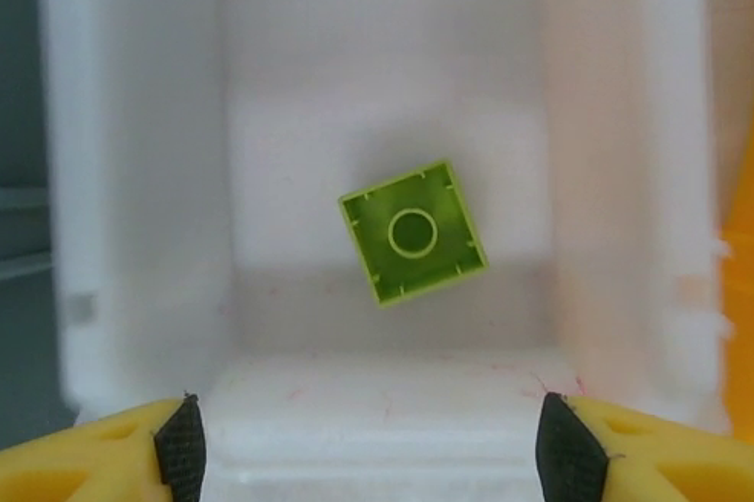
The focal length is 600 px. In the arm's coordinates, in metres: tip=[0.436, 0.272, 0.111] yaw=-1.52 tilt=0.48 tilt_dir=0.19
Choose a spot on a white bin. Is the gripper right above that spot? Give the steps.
White bin: pixel (136, 140)
Spot straight below the gripper: (389, 320)
Offset right in the image ≈ -0.051 m
Offset up in the image ≈ 0.049 m
Image right, in the arm's axes = (cos(yaw), sin(yaw)) = (cos(-1.52), sin(-1.52)) = (0.051, -0.999)
Image up, in the arm's axes = (-sin(yaw), cos(yaw)) = (0.999, 0.051)
Move = offset right · image right + offset up · image up = -0.051 · (0.051, -0.999) + 0.049 · (0.999, 0.051) = (0.046, 0.053) m
New position = tip + move = (0.436, 0.272) + (0.046, 0.053) = (0.482, 0.325) m
Distance to move = √(0.046² + 0.053²) = 0.070 m
Lined up (within 0.02 m)? 0.070 ≥ 0.02, so no
